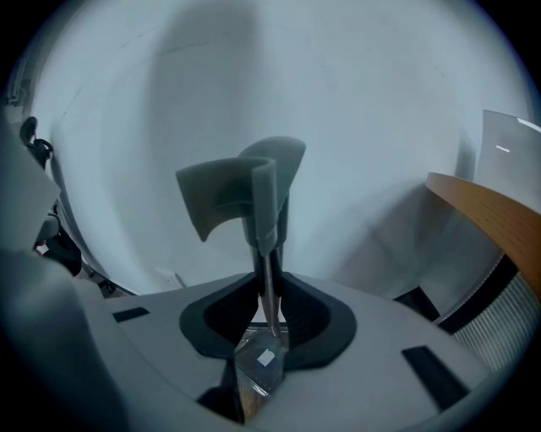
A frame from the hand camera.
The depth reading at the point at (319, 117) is 16.4 centimetres.
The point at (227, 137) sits 17.4 centimetres from the camera.
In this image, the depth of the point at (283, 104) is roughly 15.4 centimetres.
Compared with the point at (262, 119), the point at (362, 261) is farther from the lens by 15.6 centimetres.
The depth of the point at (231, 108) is 15.4 centimetres.
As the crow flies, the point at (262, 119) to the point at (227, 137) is 5.9 centimetres.
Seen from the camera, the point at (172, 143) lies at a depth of 17.1 centimetres.
